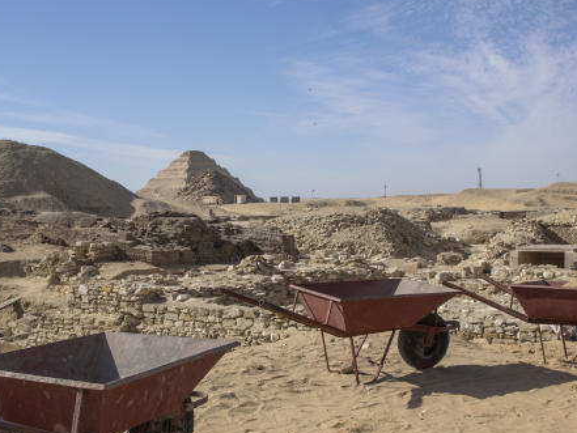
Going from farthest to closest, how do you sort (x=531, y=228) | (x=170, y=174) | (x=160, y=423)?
(x=170, y=174) > (x=531, y=228) > (x=160, y=423)

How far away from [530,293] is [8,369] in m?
4.98

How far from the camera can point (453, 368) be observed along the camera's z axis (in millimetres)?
6746

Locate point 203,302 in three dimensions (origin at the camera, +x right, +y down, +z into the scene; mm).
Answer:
(-1221, 1236, 9306)

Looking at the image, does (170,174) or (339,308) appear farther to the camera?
(170,174)

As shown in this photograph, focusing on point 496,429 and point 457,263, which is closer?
point 496,429

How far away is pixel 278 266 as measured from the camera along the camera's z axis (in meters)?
12.3

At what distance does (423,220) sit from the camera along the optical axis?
105ft

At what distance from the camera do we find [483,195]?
59.3m

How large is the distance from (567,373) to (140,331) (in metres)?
5.65

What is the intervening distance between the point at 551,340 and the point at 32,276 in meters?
11.3

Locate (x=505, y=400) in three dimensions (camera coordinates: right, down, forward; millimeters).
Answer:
(1835, 1574, 5662)

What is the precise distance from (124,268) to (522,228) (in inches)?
563

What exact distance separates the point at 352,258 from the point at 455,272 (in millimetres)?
2631

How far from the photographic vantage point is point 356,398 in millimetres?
5862

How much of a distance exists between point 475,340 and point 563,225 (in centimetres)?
1578

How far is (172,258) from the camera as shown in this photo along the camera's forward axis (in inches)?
549

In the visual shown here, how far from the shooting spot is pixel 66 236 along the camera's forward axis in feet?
83.4

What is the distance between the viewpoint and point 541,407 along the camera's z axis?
216 inches

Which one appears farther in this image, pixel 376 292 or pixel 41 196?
pixel 41 196

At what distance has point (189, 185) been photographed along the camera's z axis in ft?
201

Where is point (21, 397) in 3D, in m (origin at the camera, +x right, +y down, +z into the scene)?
(-1.42, 0.96, 3.41)

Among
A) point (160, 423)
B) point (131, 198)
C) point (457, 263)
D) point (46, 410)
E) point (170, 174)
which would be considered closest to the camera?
point (46, 410)
